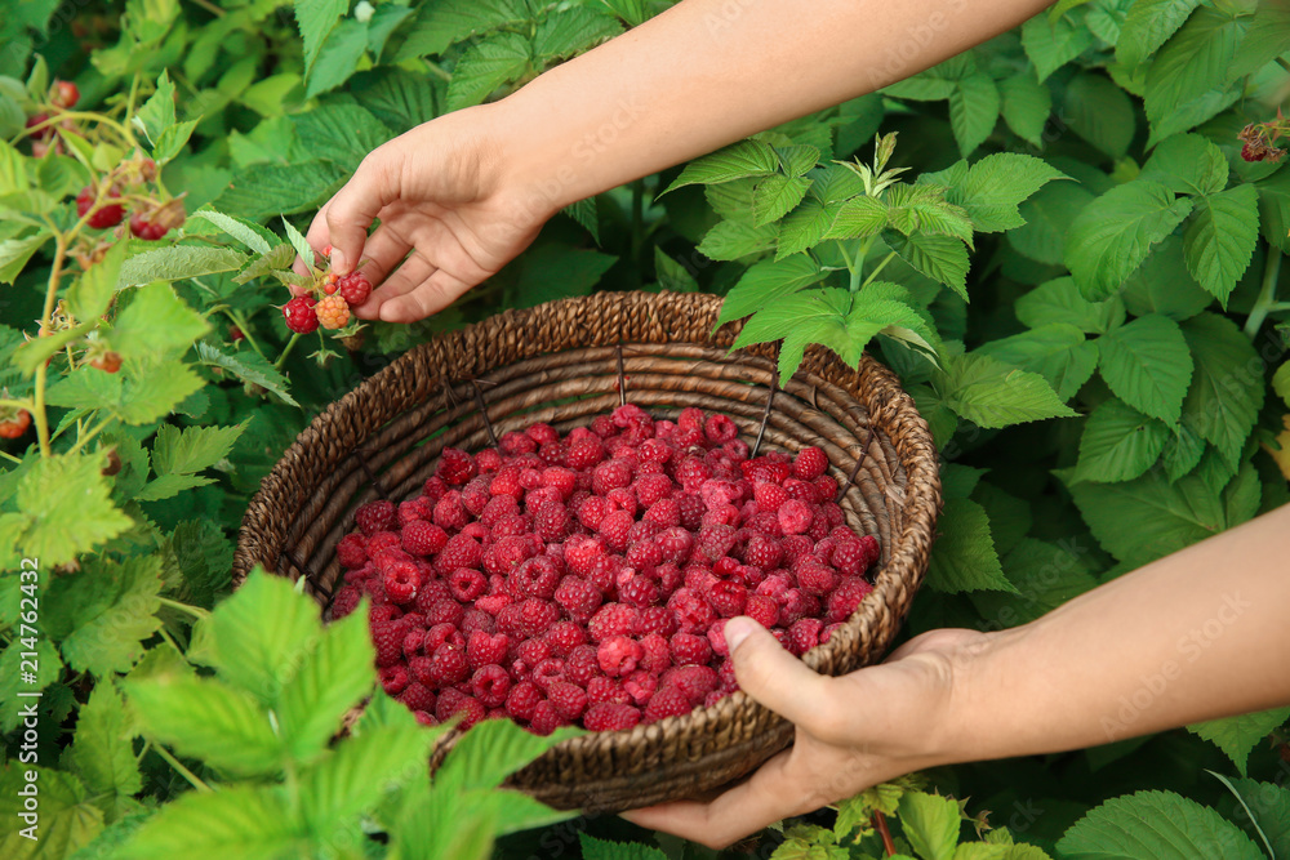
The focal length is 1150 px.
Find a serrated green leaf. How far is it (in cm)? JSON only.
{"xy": [1222, 384], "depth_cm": 60.9}
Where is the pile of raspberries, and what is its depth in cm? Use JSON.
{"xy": [599, 571], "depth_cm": 55.4}
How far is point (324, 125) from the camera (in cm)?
64.2
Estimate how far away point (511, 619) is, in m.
0.551
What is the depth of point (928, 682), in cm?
42.2
